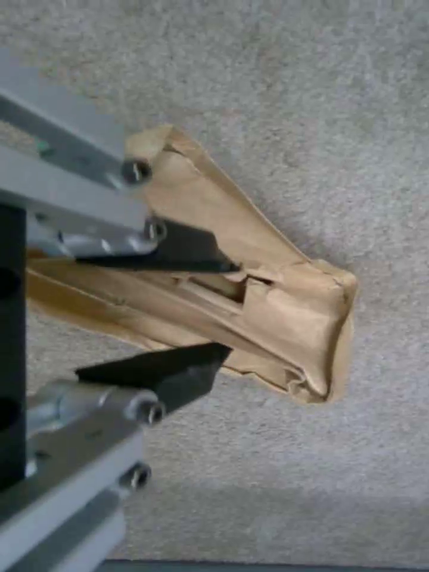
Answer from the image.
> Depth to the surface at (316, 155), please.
15.0 centimetres.
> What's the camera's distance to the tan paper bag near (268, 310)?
14.7 centimetres.
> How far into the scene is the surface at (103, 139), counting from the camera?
6.8 centimetres.
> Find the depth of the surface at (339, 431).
25.3 centimetres.
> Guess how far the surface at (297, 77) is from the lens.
13.4 centimetres.
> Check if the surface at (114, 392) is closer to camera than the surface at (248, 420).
Yes.
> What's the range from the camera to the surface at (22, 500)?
5.2 centimetres.
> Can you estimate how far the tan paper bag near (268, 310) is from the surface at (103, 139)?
10.0 centimetres.
